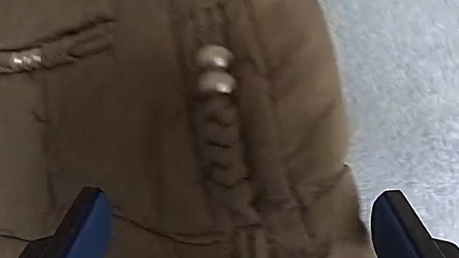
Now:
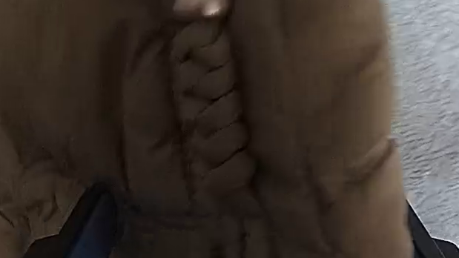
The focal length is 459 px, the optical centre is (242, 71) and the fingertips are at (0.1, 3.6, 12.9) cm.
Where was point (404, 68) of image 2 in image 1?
[367, 124]
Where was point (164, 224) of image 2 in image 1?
[192, 242]
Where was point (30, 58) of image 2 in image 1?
[91, 130]
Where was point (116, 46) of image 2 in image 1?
[156, 116]
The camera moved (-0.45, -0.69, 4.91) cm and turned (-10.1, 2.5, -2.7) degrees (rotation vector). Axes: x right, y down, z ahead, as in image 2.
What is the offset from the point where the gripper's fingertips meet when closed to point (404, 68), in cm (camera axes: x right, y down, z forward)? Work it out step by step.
Same point in image 1: (367, 124)
Lens distortion: small
Without the rotation = (367, 124) rotated by (10.1, -2.5, 2.7) degrees = (344, 48)
Parallax in x = 344 - 404 = -60 px
Pixels from centre = 344 - 242 = 102 px
Depth = (focal length * move right - pixels from centre * move ahead) / parallax = (459 * (-0.45) - 102 * 4.91) / (-60) = (-206.55 - 500.82) / (-60) = -707.37 / (-60) = 11.8 cm
Right of the camera: about 4.4 cm
Down from the camera: about -0.1 cm
Offset = (right, down, depth) - fingertips = (4.4, -0.1, 11.8) - (0.1, 3.6, 12.9) = (4.3, -3.7, -1.1) cm
Would the fingertips close on that exact spot? no
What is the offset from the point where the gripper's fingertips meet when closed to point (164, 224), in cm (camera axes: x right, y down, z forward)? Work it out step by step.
Same point in image 1: (192, 242)
Lens distortion: significant, but it mostly cancels in the depth
Without the rotation = (192, 242) rotated by (10.1, -2.5, 2.7) degrees = (169, 153)
Parallax in y = 153 - 224 = -71 px
Pixels from centre = 153 - 71 = 82 px
Depth = (focal length * move down - pixels from centre * move ahead) / parallax = (459 * (-0.69) - 82 * 4.91) / (-71) = (-316.71 - 402.62) / (-71) = -719.33 / (-71) = 10.1 cm
Right of the camera: about -1.8 cm
Down from the camera: about 3.5 cm
Offset = (right, down, depth) - fingertips = (-1.8, 3.5, 10.1) - (0.1, 3.6, 12.9) = (-1.9, -0.1, -2.8) cm
Would the fingertips close on that exact spot? maybe
